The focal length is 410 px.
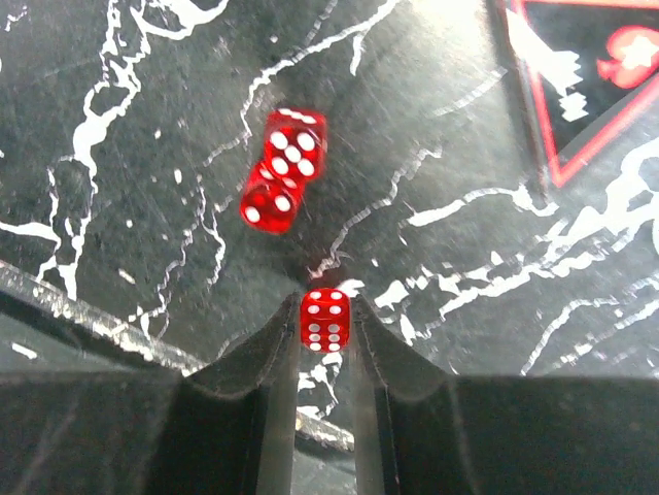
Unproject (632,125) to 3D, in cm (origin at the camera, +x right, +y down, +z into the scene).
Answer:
(9.5, -3.9, 12.5)

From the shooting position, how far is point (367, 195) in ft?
0.466

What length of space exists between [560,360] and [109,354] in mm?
216

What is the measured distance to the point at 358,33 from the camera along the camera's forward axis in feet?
0.376

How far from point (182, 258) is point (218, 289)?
0.064ft

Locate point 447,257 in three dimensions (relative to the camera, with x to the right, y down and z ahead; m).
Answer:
(0.045, 0.002, 0.154)

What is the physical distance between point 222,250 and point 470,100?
0.102m

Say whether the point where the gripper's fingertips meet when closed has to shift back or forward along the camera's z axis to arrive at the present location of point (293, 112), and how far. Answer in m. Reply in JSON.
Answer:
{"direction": "back", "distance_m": 0.027}

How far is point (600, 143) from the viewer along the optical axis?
12.2 cm

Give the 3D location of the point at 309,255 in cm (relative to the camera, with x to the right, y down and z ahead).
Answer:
(-0.8, 0.1, 15.7)

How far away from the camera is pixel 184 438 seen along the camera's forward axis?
0.044 metres

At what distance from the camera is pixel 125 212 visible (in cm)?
15.0

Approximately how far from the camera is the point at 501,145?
0.428 ft

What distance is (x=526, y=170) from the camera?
5.29 inches

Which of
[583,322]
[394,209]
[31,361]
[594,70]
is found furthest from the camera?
[31,361]

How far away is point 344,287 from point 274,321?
0.055m

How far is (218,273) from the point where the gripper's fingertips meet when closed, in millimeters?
47

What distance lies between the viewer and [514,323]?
17.1 centimetres

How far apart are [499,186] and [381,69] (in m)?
0.056

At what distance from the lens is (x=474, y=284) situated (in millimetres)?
161

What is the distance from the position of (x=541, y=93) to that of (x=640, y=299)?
0.102 meters

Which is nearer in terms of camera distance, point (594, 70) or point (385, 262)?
point (594, 70)

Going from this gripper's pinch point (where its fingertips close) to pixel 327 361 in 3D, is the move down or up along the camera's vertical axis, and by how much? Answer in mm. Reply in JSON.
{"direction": "down", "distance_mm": 31}

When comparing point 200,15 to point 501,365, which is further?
point 501,365

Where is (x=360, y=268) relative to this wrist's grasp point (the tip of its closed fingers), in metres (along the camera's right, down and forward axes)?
(0.014, -0.013, 0.010)

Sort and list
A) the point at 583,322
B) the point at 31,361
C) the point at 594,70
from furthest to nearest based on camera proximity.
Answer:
the point at 31,361, the point at 583,322, the point at 594,70

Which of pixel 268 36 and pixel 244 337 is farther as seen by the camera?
pixel 244 337
